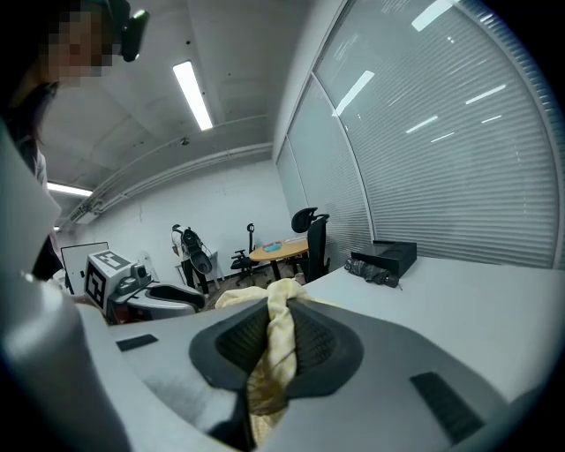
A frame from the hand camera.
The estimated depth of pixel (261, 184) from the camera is 117 in.
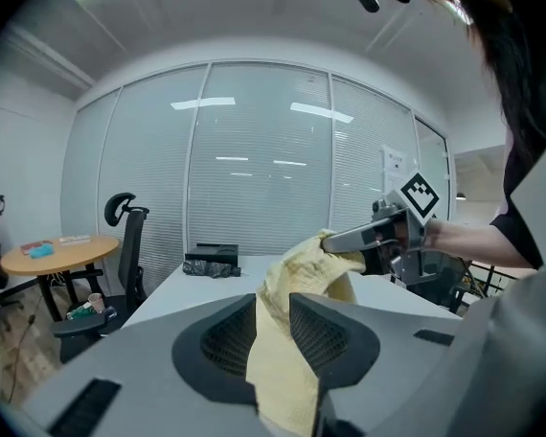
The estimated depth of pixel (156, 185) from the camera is 37 in.
